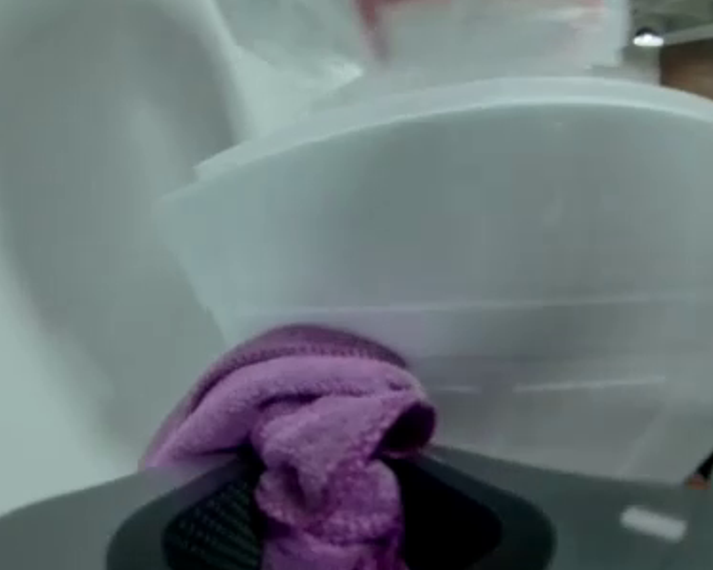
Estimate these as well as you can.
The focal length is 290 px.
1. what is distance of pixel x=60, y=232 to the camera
About 13.6 cm.
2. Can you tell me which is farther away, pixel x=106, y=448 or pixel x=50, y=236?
Pixel x=106, y=448.
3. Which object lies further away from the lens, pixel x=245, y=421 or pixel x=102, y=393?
Pixel x=102, y=393.
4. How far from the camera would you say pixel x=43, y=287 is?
About 12.4 cm.
